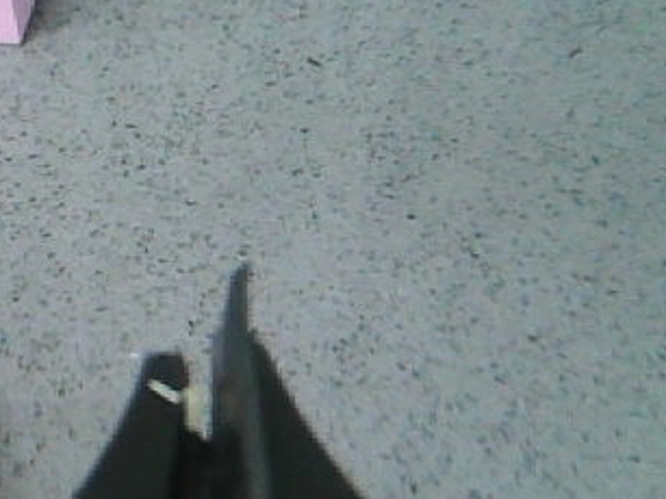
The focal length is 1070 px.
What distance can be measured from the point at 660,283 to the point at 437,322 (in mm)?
70

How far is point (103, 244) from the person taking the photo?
32.7 centimetres

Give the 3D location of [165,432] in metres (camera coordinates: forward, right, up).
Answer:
(0.094, -0.015, -0.016)

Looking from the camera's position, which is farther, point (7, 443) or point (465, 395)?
point (465, 395)

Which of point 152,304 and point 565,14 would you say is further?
point 565,14

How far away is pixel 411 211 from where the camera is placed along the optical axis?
0.348m

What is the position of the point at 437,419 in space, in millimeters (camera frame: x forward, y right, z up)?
(306, 28, -46)

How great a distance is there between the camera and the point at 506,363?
1.046 ft

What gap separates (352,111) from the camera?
37.0 centimetres

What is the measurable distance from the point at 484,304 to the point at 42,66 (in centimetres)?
17.3

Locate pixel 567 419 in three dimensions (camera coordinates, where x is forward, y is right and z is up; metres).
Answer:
(0.310, 0.063, -0.045)

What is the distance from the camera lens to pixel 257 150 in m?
0.356

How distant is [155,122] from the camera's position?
14.12 inches

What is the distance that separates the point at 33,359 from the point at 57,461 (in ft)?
0.105

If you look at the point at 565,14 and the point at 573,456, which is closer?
the point at 573,456

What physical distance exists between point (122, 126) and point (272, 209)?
6.1cm

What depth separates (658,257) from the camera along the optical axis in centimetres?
34.7

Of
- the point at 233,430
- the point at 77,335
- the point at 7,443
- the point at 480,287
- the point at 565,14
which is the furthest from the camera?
the point at 565,14

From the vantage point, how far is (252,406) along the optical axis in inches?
3.87

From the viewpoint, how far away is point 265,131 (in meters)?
0.361

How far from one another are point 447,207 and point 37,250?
0.131 meters

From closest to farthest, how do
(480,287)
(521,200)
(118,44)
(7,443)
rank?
1. (7,443)
2. (480,287)
3. (521,200)
4. (118,44)

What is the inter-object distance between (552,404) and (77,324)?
13.5 cm
